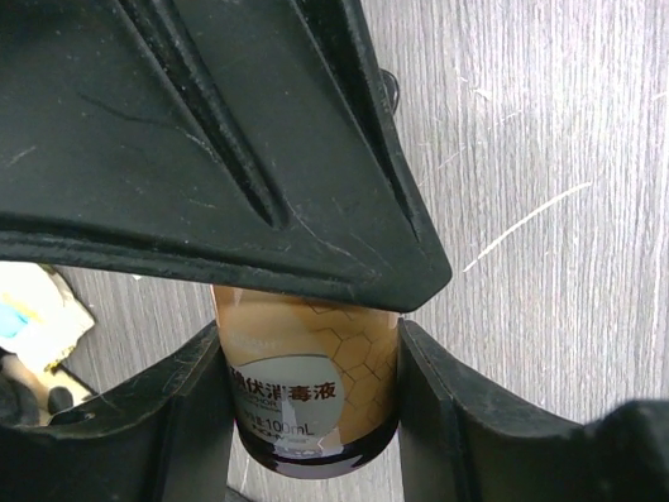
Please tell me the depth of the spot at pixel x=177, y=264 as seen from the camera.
7.6 centimetres

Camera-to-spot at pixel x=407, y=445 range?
11.1 centimetres

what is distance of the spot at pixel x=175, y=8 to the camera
6.9 centimetres

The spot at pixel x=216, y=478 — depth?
10.8 centimetres

